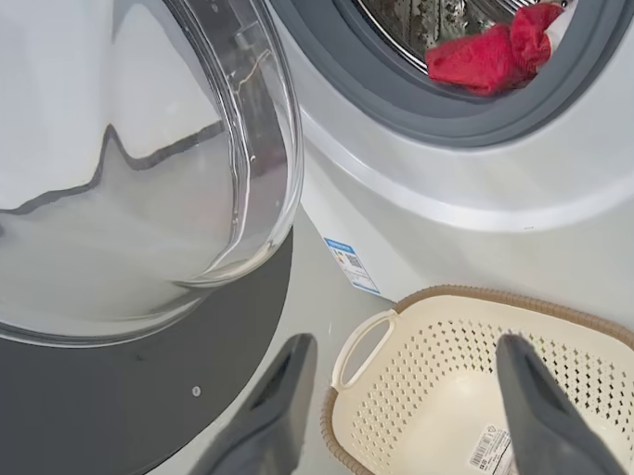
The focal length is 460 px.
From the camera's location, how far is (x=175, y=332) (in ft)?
1.023

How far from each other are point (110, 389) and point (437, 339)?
0.365m

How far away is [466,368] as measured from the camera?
0.534 metres

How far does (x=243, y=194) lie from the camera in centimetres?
31.9

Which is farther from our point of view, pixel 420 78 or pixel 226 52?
pixel 420 78

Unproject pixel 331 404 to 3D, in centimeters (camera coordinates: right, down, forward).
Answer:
(1.3, 16.7, 43.9)

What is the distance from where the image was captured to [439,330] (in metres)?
0.517

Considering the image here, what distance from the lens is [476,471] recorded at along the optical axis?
44.3 cm

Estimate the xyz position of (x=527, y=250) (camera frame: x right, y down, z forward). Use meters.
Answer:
(0.186, 0.009, 0.385)

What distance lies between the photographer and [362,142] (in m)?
0.486

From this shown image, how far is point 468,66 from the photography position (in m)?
0.407

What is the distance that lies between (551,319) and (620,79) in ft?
0.762

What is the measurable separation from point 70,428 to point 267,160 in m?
0.197

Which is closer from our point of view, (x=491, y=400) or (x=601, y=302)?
(x=601, y=302)

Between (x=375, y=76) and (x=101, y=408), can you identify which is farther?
(x=375, y=76)

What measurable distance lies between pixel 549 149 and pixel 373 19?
0.780ft

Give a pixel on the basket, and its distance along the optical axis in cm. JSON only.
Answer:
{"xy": [539, 305], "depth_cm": 41.2}

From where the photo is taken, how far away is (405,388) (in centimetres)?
52.0
